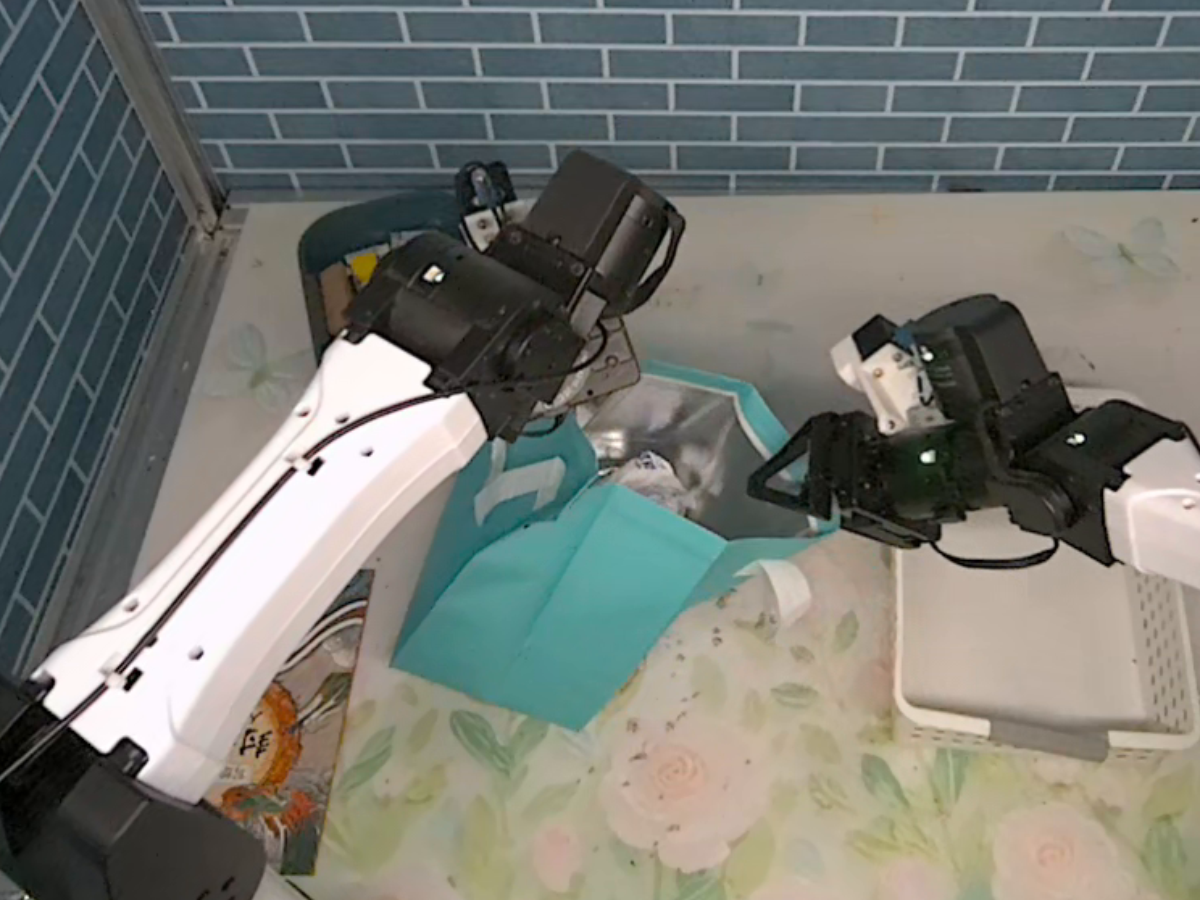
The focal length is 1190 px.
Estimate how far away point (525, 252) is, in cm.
56.7
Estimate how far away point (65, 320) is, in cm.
102.2
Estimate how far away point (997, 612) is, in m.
0.955
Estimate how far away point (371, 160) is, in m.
1.247
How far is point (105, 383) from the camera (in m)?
1.087
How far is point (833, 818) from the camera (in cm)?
84.5
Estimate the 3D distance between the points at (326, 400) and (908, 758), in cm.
57.1
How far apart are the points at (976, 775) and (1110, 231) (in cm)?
58.7
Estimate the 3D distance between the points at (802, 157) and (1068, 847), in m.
0.689
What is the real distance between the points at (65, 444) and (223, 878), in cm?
68.2
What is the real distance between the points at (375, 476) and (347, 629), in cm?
52.3
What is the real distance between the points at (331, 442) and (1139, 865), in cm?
66.2
